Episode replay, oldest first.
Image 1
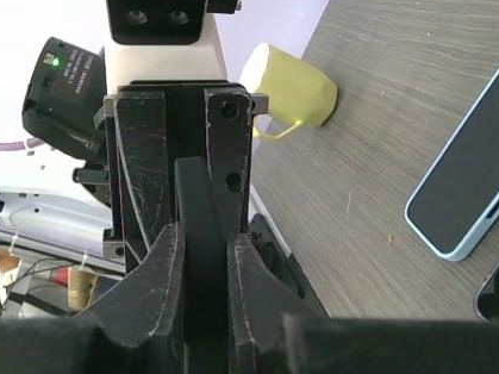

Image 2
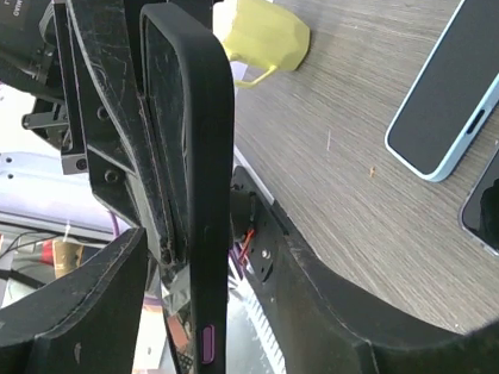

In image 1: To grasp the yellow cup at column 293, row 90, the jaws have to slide right.
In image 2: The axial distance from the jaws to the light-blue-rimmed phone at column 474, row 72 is 18.7 centimeters.
